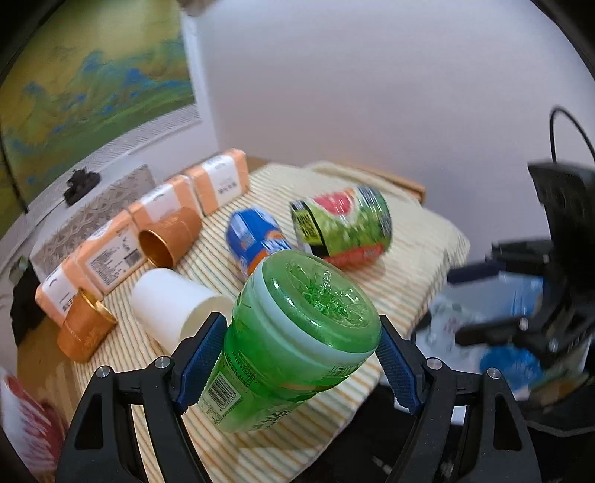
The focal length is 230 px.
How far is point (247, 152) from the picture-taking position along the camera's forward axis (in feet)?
4.825

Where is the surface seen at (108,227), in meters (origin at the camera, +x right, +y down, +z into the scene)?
(-0.280, -0.038, 0.249)

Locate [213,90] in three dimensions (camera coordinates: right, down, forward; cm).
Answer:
(-62.0, -117.9, 126.9)

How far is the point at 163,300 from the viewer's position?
16.7cm

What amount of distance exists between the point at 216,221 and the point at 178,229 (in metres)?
0.093

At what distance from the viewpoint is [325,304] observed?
0.299 feet

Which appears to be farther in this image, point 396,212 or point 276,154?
point 276,154

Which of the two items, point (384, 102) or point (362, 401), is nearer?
point (362, 401)

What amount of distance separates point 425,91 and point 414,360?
0.892 metres

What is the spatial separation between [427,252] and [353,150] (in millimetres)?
840

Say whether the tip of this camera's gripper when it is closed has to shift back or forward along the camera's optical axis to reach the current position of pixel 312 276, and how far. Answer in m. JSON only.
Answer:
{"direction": "back", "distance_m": 0.028}

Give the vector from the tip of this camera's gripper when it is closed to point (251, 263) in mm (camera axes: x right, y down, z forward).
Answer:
(-43, -25, 80)

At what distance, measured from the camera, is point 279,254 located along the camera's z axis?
10.2 cm

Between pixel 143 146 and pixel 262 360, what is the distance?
1.733 meters

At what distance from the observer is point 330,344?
73 mm

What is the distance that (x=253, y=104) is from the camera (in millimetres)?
1150

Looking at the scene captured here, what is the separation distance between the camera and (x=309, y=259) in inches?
4.41

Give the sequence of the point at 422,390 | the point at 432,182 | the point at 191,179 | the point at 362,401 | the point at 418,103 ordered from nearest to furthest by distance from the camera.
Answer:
the point at 422,390 → the point at 362,401 → the point at 191,179 → the point at 418,103 → the point at 432,182

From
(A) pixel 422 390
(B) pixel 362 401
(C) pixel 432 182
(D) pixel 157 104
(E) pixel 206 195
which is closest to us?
(A) pixel 422 390

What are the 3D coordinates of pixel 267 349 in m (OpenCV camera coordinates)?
(-0.011, 0.035, 0.078)

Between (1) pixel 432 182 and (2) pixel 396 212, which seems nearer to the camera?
(2) pixel 396 212

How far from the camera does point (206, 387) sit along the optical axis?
0.358ft

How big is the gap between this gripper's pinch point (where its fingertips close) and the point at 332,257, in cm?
10.8

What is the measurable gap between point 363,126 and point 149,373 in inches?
40.65

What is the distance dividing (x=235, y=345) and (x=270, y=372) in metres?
0.021

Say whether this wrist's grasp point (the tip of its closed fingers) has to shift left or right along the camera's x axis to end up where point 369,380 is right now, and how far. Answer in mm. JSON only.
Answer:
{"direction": "right", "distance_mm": 62}

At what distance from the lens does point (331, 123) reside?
938 millimetres
